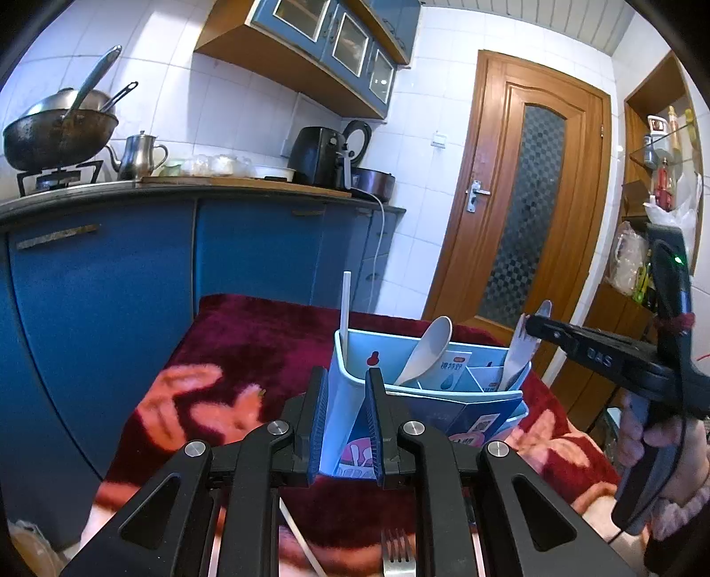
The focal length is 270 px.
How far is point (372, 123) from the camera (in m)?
1.399
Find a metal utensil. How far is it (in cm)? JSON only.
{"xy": [523, 345], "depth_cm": 22.3}
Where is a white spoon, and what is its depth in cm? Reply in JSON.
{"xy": [432, 343], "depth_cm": 19.9}
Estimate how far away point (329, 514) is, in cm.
16.1
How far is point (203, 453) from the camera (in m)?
0.062
